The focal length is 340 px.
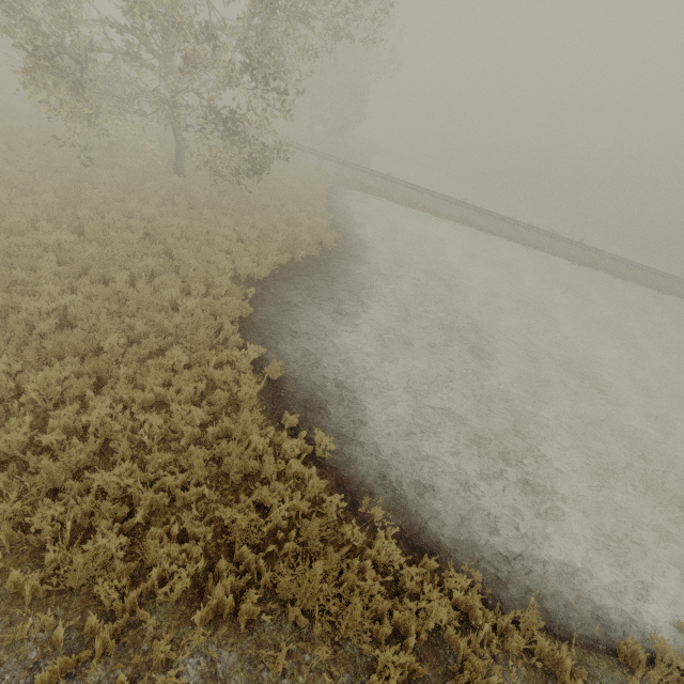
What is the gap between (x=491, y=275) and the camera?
66.8 ft

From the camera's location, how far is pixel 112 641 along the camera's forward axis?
3779 millimetres

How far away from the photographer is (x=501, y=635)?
5289mm

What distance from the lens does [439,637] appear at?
4996 mm

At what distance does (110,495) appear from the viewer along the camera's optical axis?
4969 millimetres

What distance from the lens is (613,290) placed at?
2747 centimetres

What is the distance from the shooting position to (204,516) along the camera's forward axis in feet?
17.6

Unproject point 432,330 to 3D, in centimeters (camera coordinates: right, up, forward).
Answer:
(332, 41, 1259)

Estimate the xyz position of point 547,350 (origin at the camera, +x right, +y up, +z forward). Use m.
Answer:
(8.75, -0.34, 14.55)

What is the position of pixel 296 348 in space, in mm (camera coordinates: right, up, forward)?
(-1239, -189, 9328)

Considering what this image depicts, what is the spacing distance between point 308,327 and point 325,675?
7625 millimetres

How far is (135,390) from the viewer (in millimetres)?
6406

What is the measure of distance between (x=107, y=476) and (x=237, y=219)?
1120 centimetres

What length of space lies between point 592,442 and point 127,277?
14.2 meters

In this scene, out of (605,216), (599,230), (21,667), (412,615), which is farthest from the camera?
(605,216)

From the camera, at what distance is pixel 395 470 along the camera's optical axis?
23.7 ft

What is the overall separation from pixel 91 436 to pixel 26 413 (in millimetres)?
1439

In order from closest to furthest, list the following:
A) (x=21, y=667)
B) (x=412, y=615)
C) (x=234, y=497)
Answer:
(x=21, y=667) < (x=412, y=615) < (x=234, y=497)

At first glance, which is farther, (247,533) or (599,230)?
(599,230)

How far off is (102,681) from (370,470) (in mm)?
4696

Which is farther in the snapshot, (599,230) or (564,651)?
(599,230)

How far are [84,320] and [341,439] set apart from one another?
20.1 ft

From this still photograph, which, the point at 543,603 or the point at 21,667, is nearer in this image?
the point at 21,667
